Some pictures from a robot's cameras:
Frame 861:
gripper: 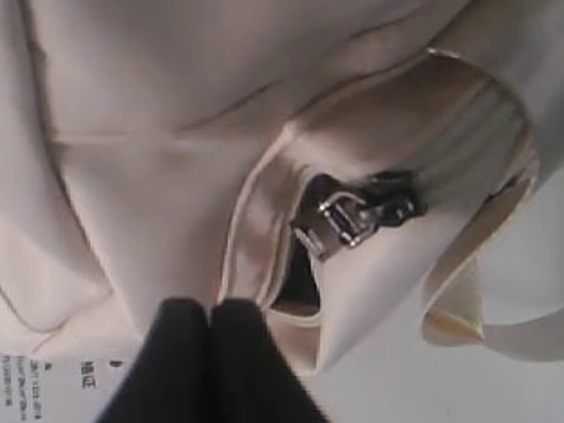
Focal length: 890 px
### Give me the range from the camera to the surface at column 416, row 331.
31.2 centimeters

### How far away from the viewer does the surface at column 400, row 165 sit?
14.1 centimeters

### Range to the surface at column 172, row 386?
9.3 centimeters

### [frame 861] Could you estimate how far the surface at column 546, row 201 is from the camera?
32.5 centimeters

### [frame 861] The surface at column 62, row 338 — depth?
22.3 centimeters

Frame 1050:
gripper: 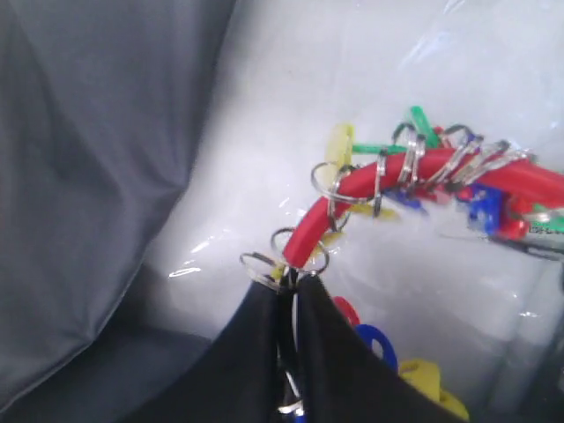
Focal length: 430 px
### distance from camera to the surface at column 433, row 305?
18.8 centimeters

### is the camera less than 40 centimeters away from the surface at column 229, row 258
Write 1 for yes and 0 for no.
1

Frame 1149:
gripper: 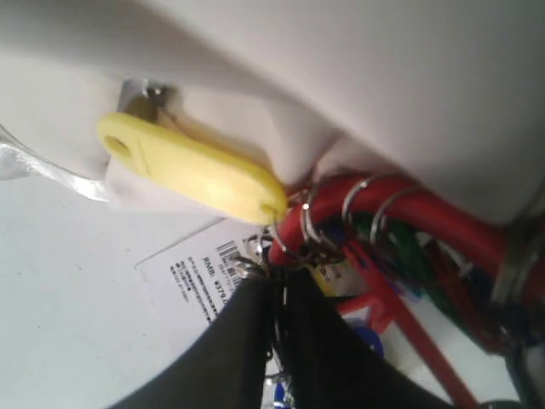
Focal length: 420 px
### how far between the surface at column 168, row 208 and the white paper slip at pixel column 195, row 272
5.2 centimeters

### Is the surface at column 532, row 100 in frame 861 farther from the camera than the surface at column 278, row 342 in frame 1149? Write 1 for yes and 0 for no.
1

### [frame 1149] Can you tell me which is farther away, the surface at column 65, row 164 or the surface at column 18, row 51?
the surface at column 65, row 164

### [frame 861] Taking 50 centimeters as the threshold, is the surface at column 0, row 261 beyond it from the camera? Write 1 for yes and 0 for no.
0

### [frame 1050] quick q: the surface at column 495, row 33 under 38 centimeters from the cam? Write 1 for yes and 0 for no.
1

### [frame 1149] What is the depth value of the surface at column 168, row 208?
12.6 centimeters

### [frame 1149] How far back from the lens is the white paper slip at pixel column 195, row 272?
17.0 centimeters

